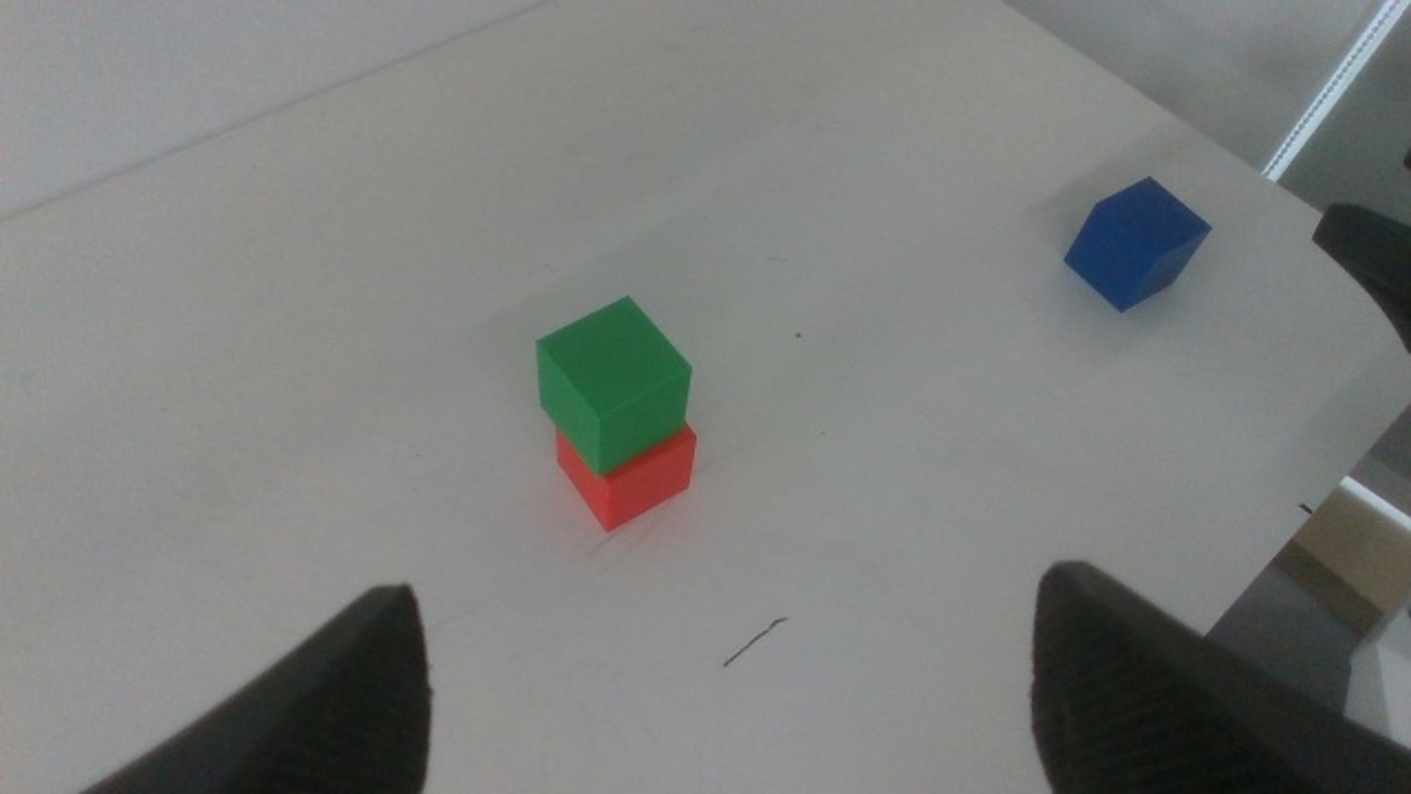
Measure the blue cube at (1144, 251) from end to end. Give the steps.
Actual size ≈ 7.2 cm
Edges: (1092, 208), (1177, 279)
Apparent size = √((1177 − 1092)² + (279 − 208)²) = 111 px
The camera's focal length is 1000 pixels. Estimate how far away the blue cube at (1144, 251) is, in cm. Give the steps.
Depth = focal length × actual size / apparent size = 1000 × 7.2 / 111 = 64.9 cm
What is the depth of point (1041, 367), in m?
0.60
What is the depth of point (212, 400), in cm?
54.2
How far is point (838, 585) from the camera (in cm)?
50.5
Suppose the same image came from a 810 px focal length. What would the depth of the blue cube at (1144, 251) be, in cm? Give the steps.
Depth = focal length × actual size / apparent size = 810 × 7.2 / 111 = 52.5 cm
